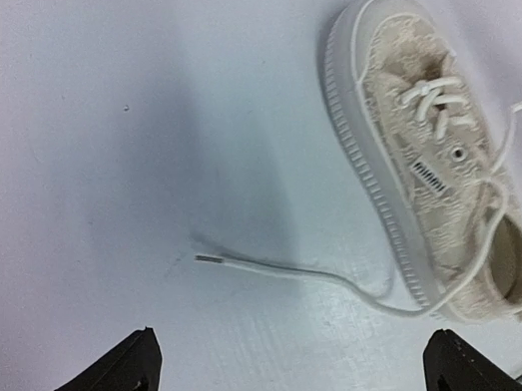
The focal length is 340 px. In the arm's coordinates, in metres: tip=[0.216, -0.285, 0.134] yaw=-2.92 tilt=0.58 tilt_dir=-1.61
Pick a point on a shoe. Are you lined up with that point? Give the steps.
Shoe: at (461, 202)
Where the gripper would land: (266, 276)
Offset right in the picture: about 0.103 m
Offset up in the picture: about 0.047 m
Picture right, in the arm's axes = (cos(yaw), sin(yaw)) = (cos(-2.92), sin(-2.92)) = (-0.976, -0.220)
Picture up, in the arm's axes = (-sin(yaw), cos(yaw)) = (0.220, -0.976)
Move = offset right * picture right + offset up * picture up = 0.103 * (-0.976, -0.220) + 0.047 * (0.220, -0.976) = (-0.090, -0.069) m
New position = tip + move = (0.216, -0.285) + (-0.090, -0.069) = (0.126, -0.354) m
Distance to move = sqrt((-0.090)^2 + (-0.069)^2) = 0.113 m
Lined up (within 0.02 m)? 0.113 >= 0.02, so no
